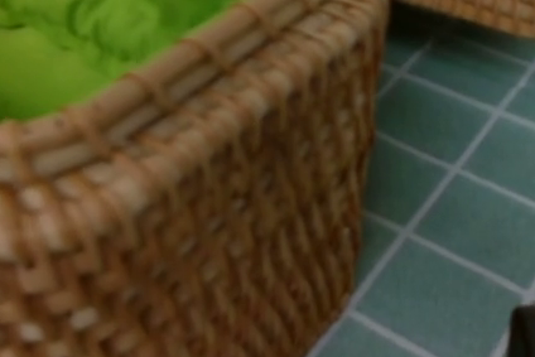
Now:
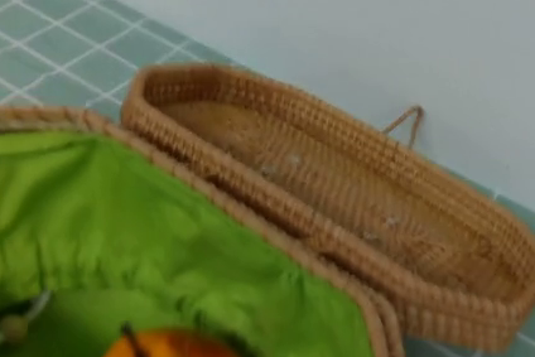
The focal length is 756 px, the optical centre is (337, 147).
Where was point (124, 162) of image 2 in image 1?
out of view
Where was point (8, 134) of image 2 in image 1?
out of view
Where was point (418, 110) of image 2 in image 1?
out of view
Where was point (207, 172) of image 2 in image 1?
out of view
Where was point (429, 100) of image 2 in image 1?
out of view
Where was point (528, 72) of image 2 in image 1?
out of view
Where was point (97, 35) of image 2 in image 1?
out of view
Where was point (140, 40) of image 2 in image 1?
out of view
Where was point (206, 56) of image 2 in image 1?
out of view
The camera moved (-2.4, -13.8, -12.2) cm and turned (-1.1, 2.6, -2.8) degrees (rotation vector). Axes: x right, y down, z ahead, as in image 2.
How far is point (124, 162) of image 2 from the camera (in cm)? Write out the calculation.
Same point in image 1: out of view, so can't triangulate
Estimated depth: about 36.0 cm
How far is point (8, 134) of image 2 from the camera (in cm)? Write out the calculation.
Same point in image 1: out of view, so can't triangulate
Estimated depth: about 36.1 cm
